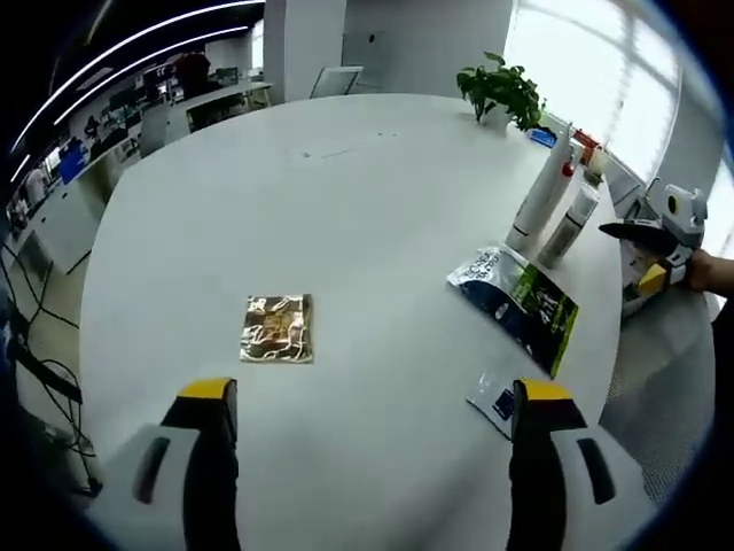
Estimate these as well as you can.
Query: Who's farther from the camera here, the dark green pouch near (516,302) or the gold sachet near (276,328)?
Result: the dark green pouch
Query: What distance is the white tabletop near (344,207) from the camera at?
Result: 0.308 m
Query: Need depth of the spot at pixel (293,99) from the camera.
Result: 2.050 m
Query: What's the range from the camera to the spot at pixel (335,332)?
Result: 0.199 m
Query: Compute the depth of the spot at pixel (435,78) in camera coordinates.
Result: 1.934 m
